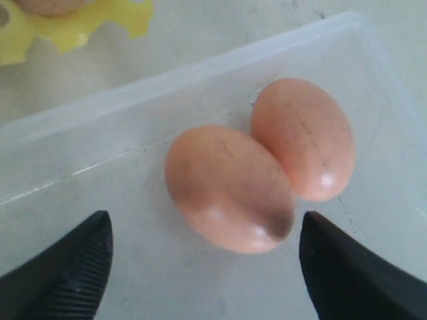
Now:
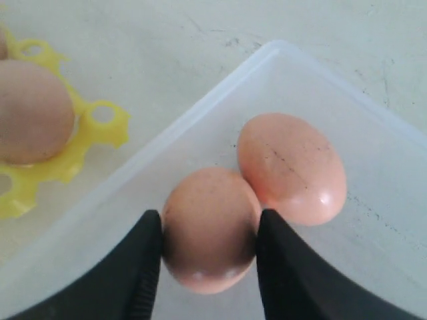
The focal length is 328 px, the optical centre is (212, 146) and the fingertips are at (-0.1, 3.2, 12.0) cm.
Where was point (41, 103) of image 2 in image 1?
out of view
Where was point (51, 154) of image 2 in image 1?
[61, 9]
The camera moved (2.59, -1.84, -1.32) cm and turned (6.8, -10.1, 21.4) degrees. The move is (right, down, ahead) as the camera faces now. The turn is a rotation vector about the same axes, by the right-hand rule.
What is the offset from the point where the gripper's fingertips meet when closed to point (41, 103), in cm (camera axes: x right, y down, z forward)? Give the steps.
In image 1: out of view, so can't triangulate
Depth ≈ 12.6 cm
Right of the camera = (x - centre x) × depth / focal length = (41 - 212) × 12.6 / 328 = -6.6 cm
Down from the camera = (y - centre y) × depth / focal length = (103 - 146) × 12.6 / 328 = -1.7 cm
From the fingertips = (right, down, depth) - fingertips = (-6.6, -1.7, 12.6) - (-0.1, 3.2, 12.0) = (-6.5, -4.9, 0.6) cm
Is that point where the fingertips would close? no
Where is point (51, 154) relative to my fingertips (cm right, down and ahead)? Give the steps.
In image 1: (61, 9)
Lens distortion: small
With the camera's turn undone = (61, 9) rotated by (-6.8, 10.1, -21.4) degrees = (101, 107)
Disparity in x = 101 - 51 = 50 px
Pixels from centre = 101 - 212 = -111 px
Depth = (focal length × move right - pixels from centre × move ahead) / disparity = (328 × 2.59 - (-111) × (-1.32)) / 50 = (849.52 - 146.52) / 50 = 703 / 50 = 14.1 cm
Right of the camera = (x - centre x) × depth / focal length = (51 - 212) × 14.1 / 328 = -6.9 cm
Down from the camera = (y - centre y) × depth / focal length = (154 - 146) × 14.1 / 328 = 0.3 cm
From the fingertips = (right, down, depth) - fingertips = (-6.9, 0.3, 14.1) - (-0.1, 3.2, 12.0) = (-6.8, -2.9, 2.1) cm
Is that point where the fingertips would close? no
